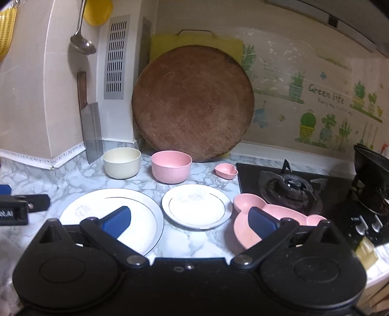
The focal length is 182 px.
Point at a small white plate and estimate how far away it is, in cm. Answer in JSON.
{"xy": [197, 209], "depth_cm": 40.2}
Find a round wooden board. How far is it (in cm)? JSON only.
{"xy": [193, 103], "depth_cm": 53.1}
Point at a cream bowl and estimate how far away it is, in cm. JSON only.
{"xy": [122, 166], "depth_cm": 45.7}
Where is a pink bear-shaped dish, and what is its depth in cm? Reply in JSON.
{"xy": [243, 231], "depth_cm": 31.9}
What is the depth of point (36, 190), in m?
0.37
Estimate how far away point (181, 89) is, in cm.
51.0
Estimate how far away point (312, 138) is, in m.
0.65
